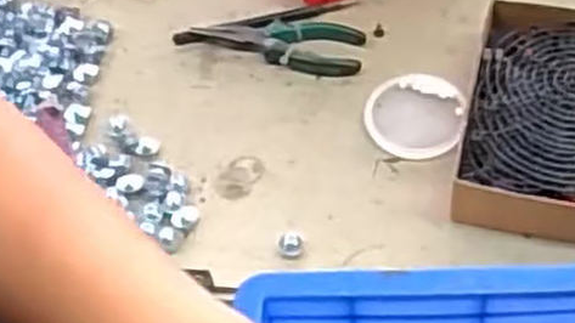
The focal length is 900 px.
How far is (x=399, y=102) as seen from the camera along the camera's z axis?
793 millimetres

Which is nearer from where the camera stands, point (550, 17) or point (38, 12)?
point (550, 17)

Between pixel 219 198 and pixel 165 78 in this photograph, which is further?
pixel 165 78

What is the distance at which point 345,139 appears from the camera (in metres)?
0.783

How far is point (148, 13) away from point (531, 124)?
1.283ft

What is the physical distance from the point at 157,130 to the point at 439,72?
0.254 metres

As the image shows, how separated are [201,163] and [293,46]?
0.145 meters

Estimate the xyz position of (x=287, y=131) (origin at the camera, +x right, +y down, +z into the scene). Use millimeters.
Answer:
(1, -26, 795)

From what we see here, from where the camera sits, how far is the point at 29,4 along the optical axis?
900mm

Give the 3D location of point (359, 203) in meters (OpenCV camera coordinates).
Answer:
(0.059, 0.034, 0.734)

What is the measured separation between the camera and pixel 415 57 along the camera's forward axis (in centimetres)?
82.2

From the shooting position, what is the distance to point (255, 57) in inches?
33.22

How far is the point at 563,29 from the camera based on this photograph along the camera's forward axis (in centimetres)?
77.3

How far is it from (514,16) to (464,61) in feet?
0.212

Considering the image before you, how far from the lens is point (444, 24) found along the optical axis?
838 mm

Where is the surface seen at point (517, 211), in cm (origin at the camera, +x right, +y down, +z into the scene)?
(17.7, 3.9, 68.0)

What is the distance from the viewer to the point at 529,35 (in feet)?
2.532

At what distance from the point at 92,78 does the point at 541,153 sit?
410mm

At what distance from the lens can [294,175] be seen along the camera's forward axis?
2.515ft

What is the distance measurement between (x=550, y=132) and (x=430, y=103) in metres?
0.123
